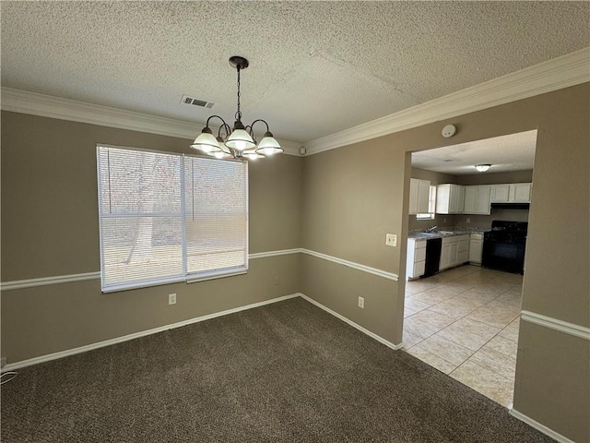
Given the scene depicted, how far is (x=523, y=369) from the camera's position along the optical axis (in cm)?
179

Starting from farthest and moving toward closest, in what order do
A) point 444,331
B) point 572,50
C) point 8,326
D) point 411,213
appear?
point 411,213 > point 444,331 > point 8,326 > point 572,50

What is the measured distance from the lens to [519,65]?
1.60 metres

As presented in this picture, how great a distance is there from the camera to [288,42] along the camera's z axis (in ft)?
4.65

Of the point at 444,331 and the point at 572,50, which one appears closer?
the point at 572,50

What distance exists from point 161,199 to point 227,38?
6.67 feet

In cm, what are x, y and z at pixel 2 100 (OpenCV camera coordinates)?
(-254, -105, 208)

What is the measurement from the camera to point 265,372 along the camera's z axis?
2.26 meters

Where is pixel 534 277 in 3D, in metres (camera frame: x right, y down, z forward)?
(1.73, 0.40, 1.74)

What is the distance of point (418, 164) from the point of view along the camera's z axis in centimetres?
528

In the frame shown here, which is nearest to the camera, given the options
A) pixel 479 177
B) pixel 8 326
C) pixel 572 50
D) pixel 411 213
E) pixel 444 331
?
pixel 572 50

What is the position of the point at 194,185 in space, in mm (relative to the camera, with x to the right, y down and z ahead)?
(-1277, -449, 3035)

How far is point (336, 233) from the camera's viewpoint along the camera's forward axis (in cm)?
339

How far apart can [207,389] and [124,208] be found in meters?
2.02

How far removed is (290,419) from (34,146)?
3.25 meters

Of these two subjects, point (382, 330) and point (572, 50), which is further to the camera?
point (382, 330)

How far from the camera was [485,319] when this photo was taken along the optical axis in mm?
3365

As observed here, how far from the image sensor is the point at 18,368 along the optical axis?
2.22 m

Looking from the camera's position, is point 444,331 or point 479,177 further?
point 479,177

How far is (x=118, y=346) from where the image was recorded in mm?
2605

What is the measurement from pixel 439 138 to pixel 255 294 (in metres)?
3.03

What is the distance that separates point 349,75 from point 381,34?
440 millimetres

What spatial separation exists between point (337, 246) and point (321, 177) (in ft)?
3.48
